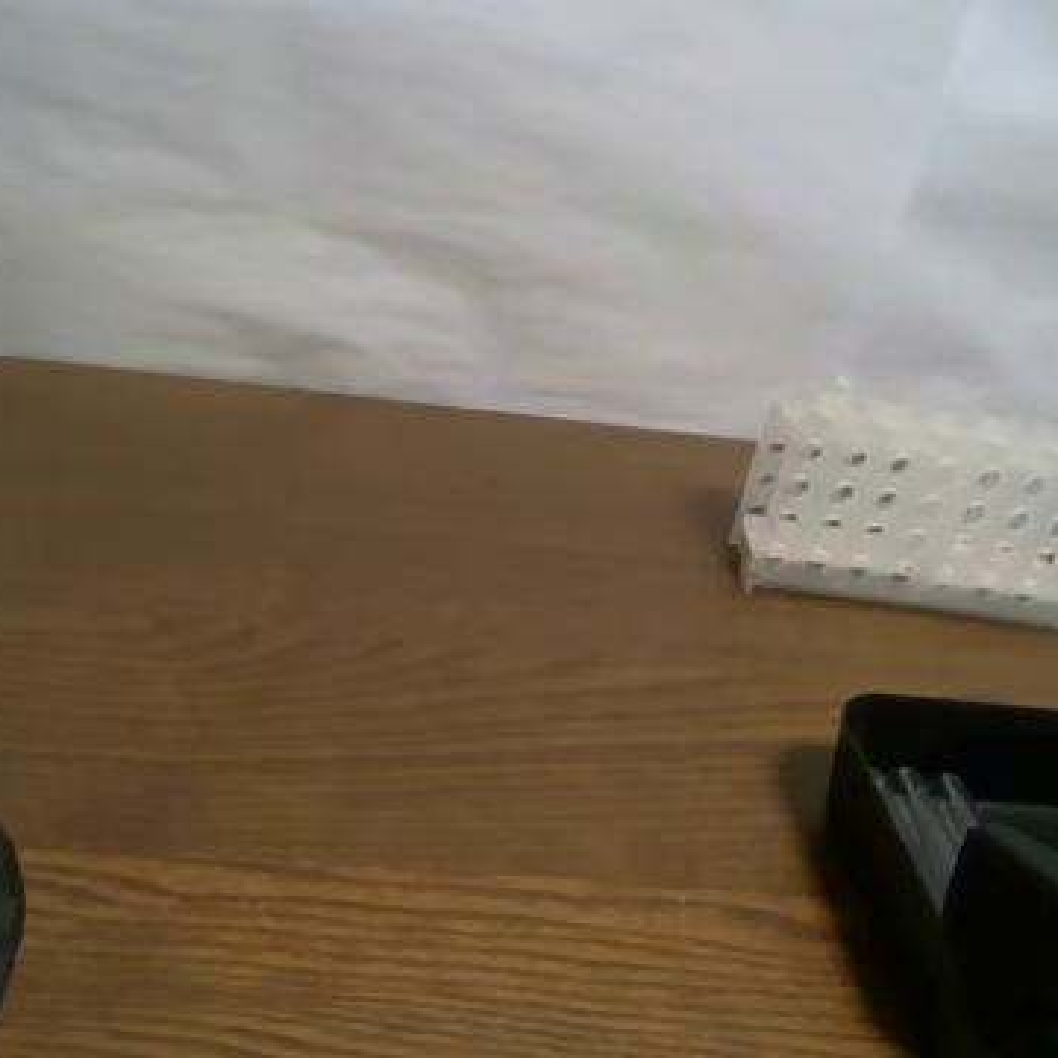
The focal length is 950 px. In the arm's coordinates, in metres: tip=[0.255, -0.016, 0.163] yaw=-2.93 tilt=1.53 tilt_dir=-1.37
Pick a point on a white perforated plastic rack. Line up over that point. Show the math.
White perforated plastic rack: at (912, 509)
Where the gripper would land: below the image
Offset right in the image ≈ 0.221 m
Offset up in the image ≈ 0.351 m
Image right, in the arm's axes = (cos(yaw), sin(yaw)) = (cos(-2.93), sin(-2.93)) = (-0.978, -0.210)
Image up, in the arm's axes = (-sin(yaw), cos(yaw)) = (0.210, -0.978)
Move = offset right × image right + offset up × image up = 0.221 × (-0.978, -0.210) + 0.351 × (0.210, -0.978) = (-0.142, -0.390) m
New position = tip + move = (0.255, -0.016) + (-0.142, -0.390) = (0.113, -0.406) m
Length of the move = √((-0.142)² + (-0.390)²) = 0.415 m
Lined up already (within 0.02 m)? 0.415 ≥ 0.02, so no
